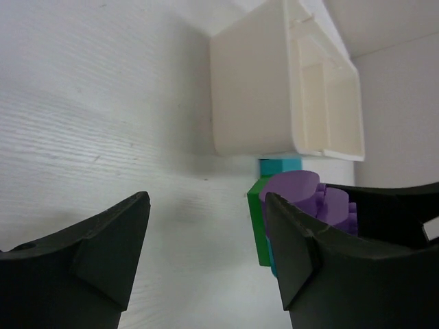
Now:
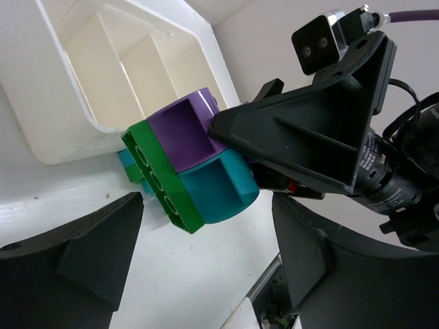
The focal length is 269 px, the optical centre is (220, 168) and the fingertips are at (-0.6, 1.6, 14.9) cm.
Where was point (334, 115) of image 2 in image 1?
out of view
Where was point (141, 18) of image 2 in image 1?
[327, 49]
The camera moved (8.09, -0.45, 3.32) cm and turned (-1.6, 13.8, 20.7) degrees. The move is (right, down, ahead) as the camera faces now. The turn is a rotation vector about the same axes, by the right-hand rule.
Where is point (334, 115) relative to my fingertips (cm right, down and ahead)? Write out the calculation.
Same point in image 1: out of view, so can't triangulate
Depth by eye ~ 15.9 cm
Right of the camera = (x - centre x) * depth / focal length = (334 - 220) * 15.9 / 269 = 6.7 cm
Down from the camera = (y - centre y) * depth / focal length = (115 - 168) * 15.9 / 269 = -3.1 cm
From the fingertips = (right, down, depth) - fingertips = (6.7, -3.1, 15.9) - (-0.6, 1.6, 14.9) = (7.3, -4.7, 1.0) cm
Between the fingers? no
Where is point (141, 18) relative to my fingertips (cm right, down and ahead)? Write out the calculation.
Same point in image 1: (327, 49)
Lens distortion: small
Corrected for the turn = (327, 49) rotated by (1.6, -13.8, -20.7) degrees = (212, 27)
Shift in x = 212 - 141 = 71 px
Pixels from centre = 212 - 220 = -8 px
Depth = (focal length * move right - pixels from centre * move ahead) / shift = (269 * 8.09 - (-8) * 3.32) / 71 = (2176.21 - (-26.56)) / 71 = 2202.77 / 71 = 31.0 cm
Right of the camera ~ -9.3 cm
Down from the camera ~ -17.5 cm
From the fingertips = (right, down, depth) - fingertips = (-9.3, -17.5, 31.0) - (-0.6, 1.6, 14.9) = (-8.7, -19.1, 16.1) cm
Between the fingers? no
